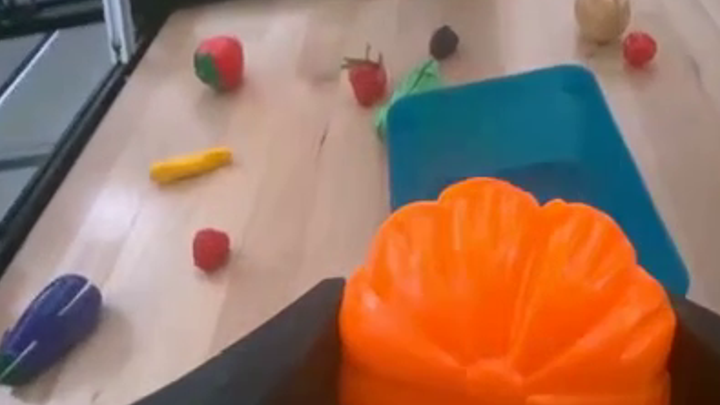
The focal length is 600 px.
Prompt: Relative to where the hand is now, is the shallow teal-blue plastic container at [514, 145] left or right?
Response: Right

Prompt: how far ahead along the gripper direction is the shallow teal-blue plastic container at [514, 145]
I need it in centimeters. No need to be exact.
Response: 30 cm

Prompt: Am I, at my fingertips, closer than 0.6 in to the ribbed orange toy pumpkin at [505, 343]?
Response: No

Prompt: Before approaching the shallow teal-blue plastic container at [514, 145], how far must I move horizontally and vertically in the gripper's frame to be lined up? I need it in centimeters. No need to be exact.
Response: 4 cm to the right; 3 cm down

